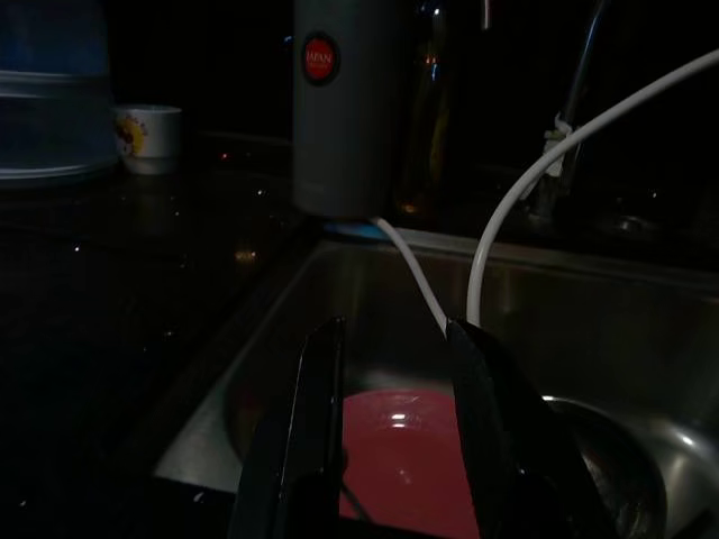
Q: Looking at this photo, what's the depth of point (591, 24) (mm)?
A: 473 millimeters
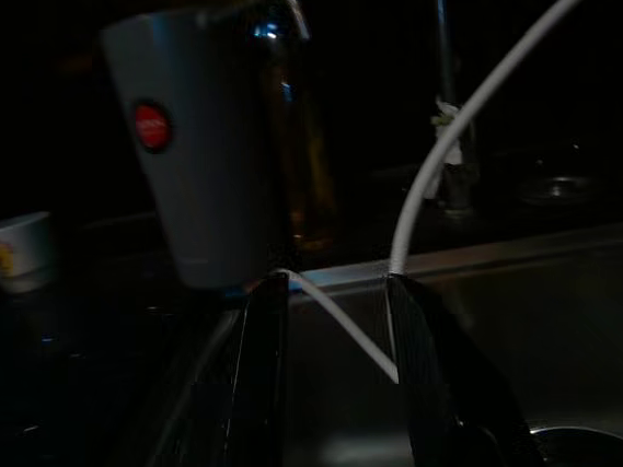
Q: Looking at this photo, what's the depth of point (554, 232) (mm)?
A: 440 millimeters
